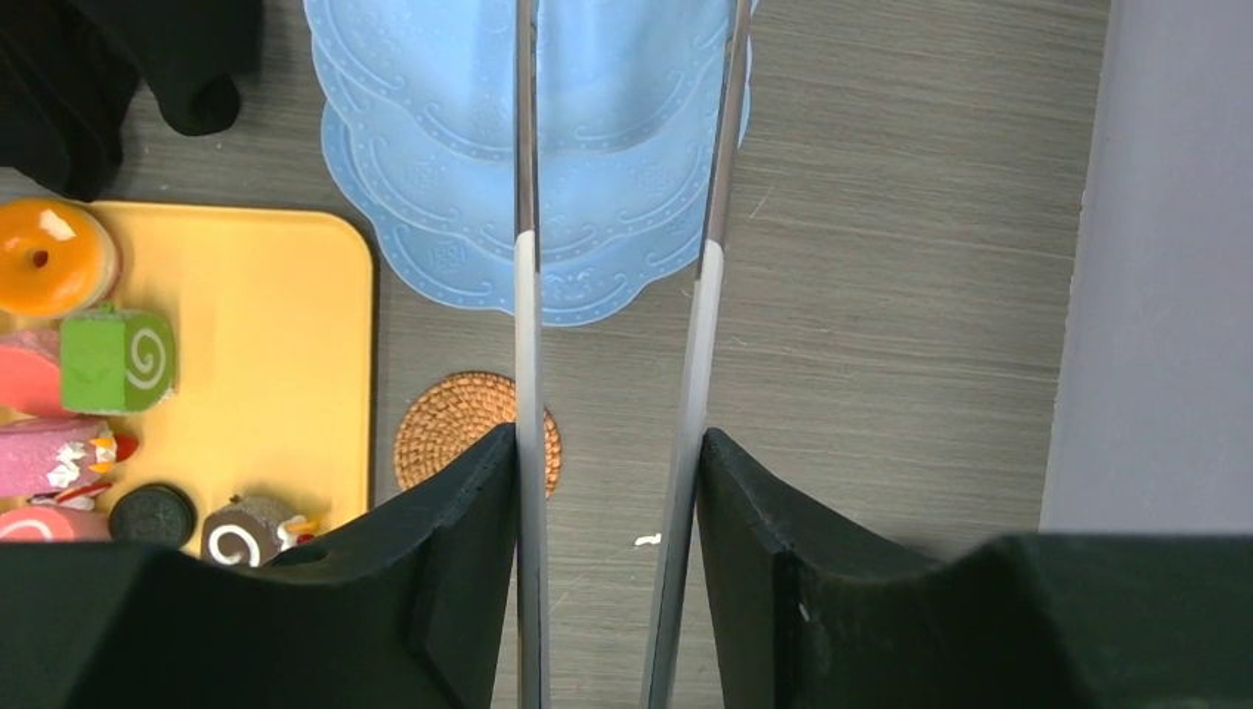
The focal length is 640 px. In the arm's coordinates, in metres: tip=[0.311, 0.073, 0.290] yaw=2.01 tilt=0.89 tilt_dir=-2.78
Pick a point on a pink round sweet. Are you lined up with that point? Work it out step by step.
Pink round sweet: pixel (40, 523)
Where the gripper would land, going straight down: (573, 396)
Offset right in the picture ≈ -0.305 m
Offset up in the picture ≈ -0.070 m
Picture right, in the arm's axes = (cos(yaw), sin(yaw)) = (cos(2.01), sin(2.01)) = (-0.425, 0.905)
Picture up, in the arm's axes = (-sin(yaw), cos(yaw)) = (-0.905, -0.425)
Move = offset right × picture right + offset up × picture up = -0.305 × (-0.425, 0.905) + (-0.070) × (-0.905, -0.425) = (0.193, -0.246) m
New position = tip + move = (0.311, 0.073) + (0.193, -0.246) = (0.504, -0.173) m
Distance to move = √(0.193² + (-0.246)²) = 0.313 m
Lined up (within 0.02 m)? 0.313 ≥ 0.02, so no
